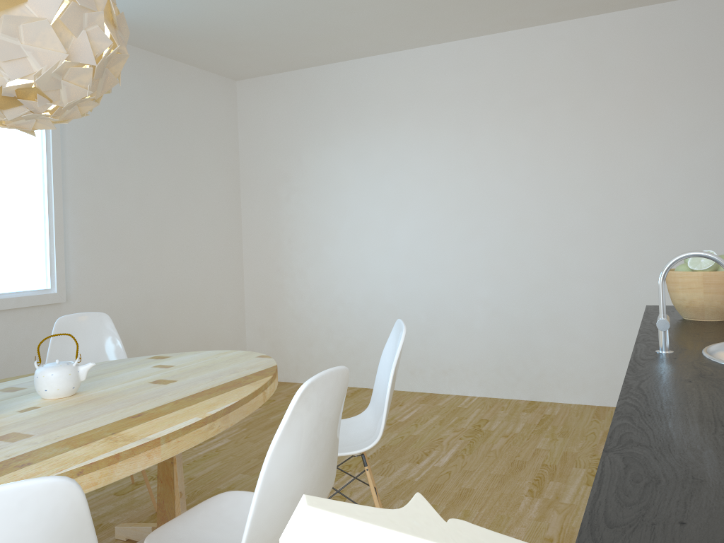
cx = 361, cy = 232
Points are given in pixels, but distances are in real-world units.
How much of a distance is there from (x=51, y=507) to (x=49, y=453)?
0.71m

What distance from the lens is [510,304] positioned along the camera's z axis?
15.1 ft

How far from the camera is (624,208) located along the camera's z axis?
14.0ft

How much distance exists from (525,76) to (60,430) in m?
3.85

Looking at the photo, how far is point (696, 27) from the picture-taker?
406 centimetres

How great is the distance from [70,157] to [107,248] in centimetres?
66

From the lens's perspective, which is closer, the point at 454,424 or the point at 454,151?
the point at 454,424

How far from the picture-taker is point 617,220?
4274 mm

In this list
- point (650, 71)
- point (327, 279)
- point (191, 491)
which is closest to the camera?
point (191, 491)

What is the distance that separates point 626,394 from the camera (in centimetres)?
101

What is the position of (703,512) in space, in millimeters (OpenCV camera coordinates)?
(318, 261, 583)

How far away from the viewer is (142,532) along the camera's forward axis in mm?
2564

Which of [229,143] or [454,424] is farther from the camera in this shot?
[229,143]

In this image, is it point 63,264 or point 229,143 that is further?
point 229,143

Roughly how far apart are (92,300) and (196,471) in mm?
1468

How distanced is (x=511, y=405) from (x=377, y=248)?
5.17ft

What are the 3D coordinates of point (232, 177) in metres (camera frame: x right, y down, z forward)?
(-1.15, -0.48, 5.58)

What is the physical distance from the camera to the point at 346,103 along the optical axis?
5187mm

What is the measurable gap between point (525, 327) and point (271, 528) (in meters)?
3.41

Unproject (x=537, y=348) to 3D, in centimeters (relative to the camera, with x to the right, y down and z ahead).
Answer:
(127, 84, 452)

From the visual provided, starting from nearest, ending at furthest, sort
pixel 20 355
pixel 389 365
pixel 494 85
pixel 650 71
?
pixel 389 365, pixel 20 355, pixel 650 71, pixel 494 85

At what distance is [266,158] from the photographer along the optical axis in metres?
5.54

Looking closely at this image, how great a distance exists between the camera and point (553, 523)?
261 cm
